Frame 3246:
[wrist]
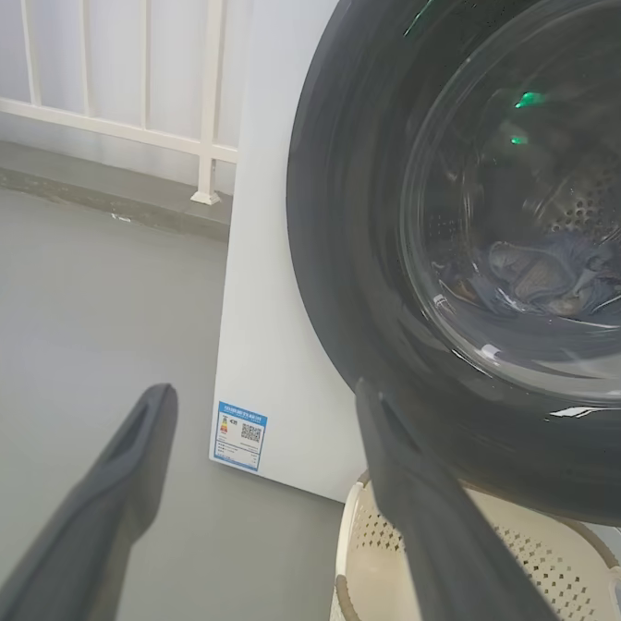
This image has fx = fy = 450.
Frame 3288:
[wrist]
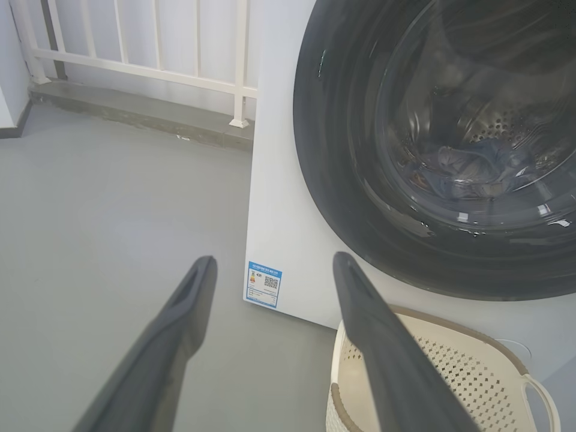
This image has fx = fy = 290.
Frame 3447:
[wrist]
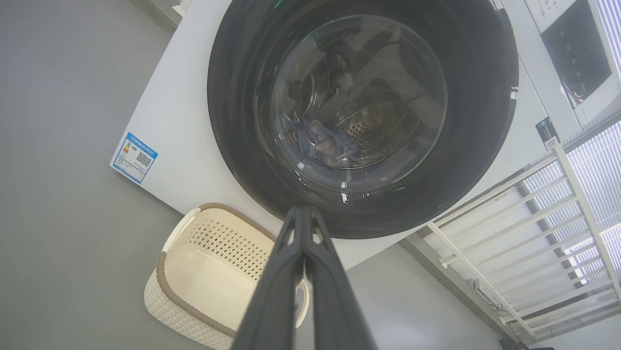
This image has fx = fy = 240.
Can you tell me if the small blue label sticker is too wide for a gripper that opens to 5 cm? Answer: yes
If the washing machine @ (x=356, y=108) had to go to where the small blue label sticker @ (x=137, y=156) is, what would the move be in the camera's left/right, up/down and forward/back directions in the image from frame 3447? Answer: 45.2 cm left; 8.1 cm down; 4.5 cm forward
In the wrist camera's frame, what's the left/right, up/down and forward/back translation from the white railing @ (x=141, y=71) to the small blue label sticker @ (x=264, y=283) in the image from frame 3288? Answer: 58.6 cm right; 80.0 cm down; 65.8 cm back
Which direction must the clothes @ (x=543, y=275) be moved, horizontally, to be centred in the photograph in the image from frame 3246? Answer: left
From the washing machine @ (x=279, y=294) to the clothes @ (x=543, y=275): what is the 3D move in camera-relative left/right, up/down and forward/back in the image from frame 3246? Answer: 30.0 cm right; 2.5 cm up; 2.7 cm forward
